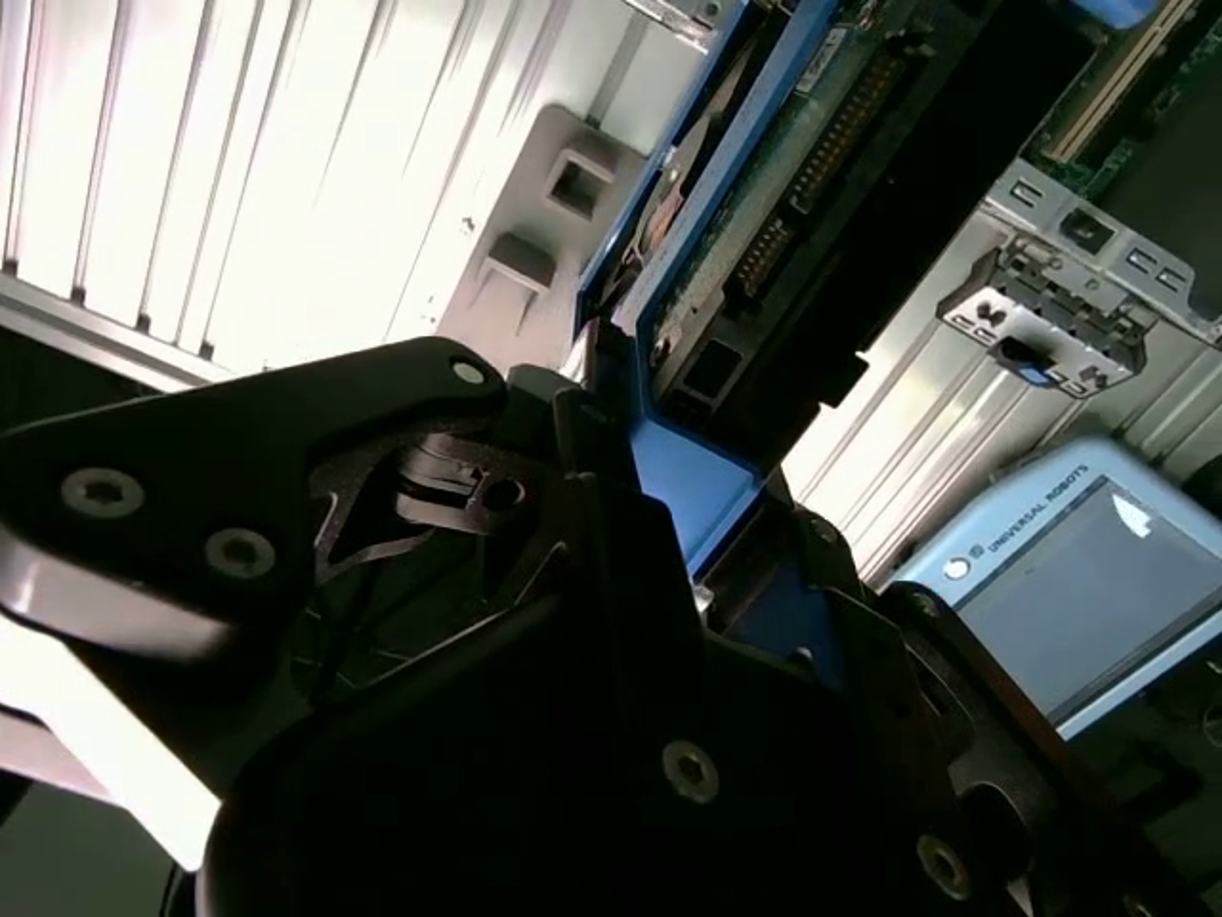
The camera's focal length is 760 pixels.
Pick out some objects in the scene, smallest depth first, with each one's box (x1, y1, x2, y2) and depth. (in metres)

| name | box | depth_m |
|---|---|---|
| gray plastic part | [938, 252, 1146, 399] | 0.330 |
| green circuit board | [1027, 0, 1222, 201] | 0.399 |
| gray plastic part | [437, 105, 643, 373] | 0.452 |

